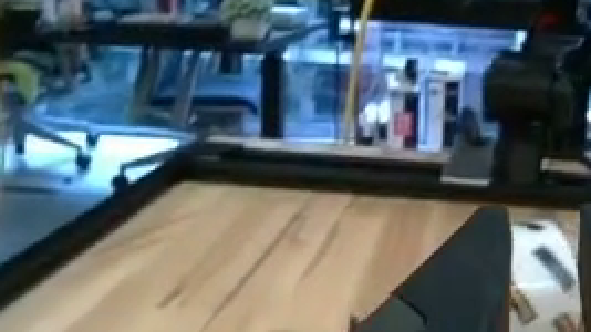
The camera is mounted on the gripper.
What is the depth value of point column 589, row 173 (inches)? 29.5 in
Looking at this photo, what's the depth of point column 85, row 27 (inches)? 87.8 in
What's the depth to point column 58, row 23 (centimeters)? 229.8 cm
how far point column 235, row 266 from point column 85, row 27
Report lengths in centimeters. 177.1 cm
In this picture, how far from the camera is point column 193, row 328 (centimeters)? 52.3 cm
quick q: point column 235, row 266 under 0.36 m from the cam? No
